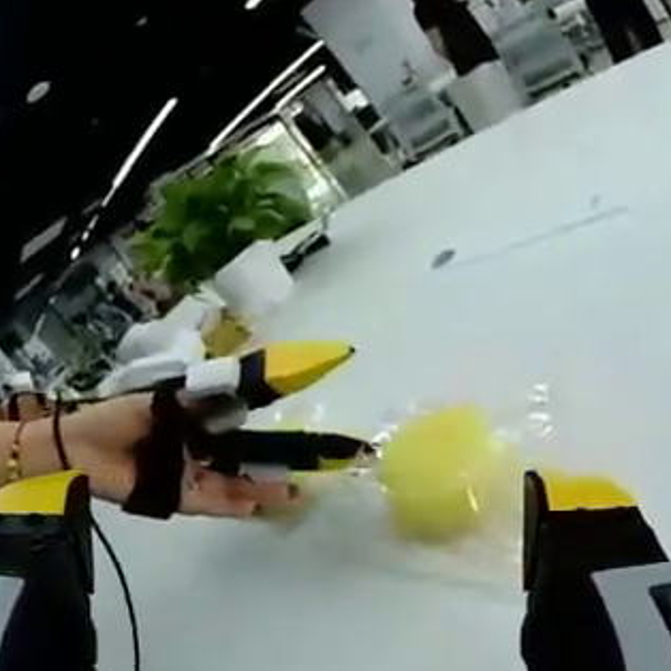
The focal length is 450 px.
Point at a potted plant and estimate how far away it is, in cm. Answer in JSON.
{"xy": [221, 223], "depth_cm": 82.9}
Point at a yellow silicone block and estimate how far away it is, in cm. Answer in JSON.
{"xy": [443, 460], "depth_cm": 23.0}
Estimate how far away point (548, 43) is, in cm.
242.5
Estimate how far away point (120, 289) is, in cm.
561.3
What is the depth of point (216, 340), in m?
0.834
